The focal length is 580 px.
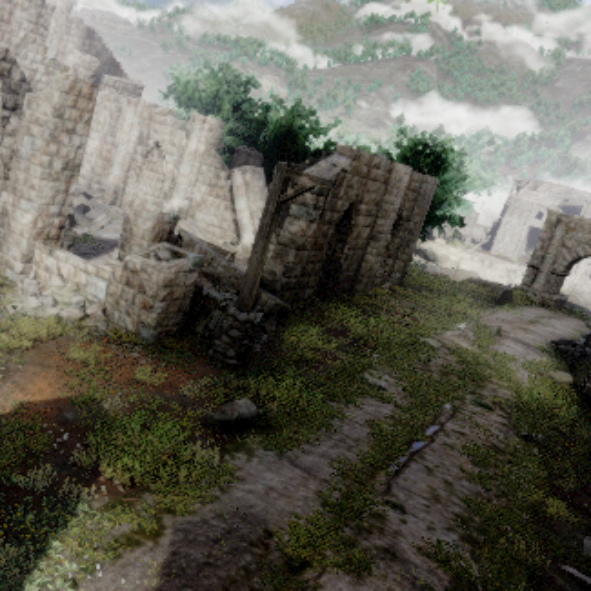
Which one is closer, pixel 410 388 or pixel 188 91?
pixel 410 388

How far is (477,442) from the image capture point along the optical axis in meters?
13.1

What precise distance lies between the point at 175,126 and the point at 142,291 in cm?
1910

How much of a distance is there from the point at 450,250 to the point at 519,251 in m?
11.1

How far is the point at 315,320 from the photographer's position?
784 inches

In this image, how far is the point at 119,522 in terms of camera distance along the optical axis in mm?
7267

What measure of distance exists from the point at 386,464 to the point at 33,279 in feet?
30.6

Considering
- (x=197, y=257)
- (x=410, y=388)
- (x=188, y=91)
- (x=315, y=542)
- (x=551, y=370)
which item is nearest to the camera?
(x=315, y=542)

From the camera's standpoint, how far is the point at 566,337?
1202 inches

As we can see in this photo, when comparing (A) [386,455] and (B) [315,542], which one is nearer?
(B) [315,542]

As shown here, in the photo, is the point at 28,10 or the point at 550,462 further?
the point at 28,10

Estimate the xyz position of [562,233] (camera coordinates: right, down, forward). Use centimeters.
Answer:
(1700, -422, 4072)

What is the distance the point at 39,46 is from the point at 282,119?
48.9ft

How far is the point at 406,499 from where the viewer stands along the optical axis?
1029 cm

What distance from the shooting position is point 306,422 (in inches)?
466

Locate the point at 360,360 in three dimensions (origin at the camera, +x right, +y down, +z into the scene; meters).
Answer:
(1.74, 1.79, 17.12)

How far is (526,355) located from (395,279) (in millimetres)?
8104

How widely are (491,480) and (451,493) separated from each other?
1259 mm

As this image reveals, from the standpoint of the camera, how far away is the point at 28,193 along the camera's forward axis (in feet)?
47.7

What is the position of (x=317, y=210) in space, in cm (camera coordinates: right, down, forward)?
(64, -290, 1950)

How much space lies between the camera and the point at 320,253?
2118cm

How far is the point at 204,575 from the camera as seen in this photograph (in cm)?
692

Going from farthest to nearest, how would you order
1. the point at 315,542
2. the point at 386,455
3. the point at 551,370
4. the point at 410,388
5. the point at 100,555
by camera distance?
the point at 551,370 → the point at 410,388 → the point at 386,455 → the point at 315,542 → the point at 100,555
